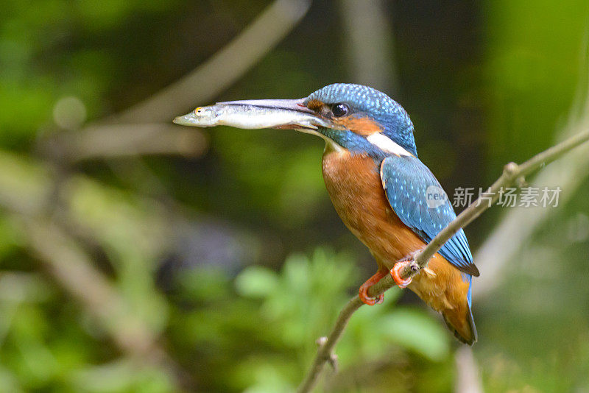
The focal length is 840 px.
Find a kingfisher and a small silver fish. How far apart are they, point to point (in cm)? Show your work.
Kingfisher: at (378, 189), depth ≈ 35.0 cm
Small silver fish: at (253, 114), depth ≈ 31.6 cm
Gap in the image plane ≈ 5.7 cm
Depth gap = 35.0 - 31.6 = 3.4 cm
Straight-line distance = √(gap in the image plane² + depth gap²) = √(5.7² + 3.4²) = 6.6 cm
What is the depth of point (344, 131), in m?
0.347
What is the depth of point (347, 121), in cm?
34.6
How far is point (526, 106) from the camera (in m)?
0.463
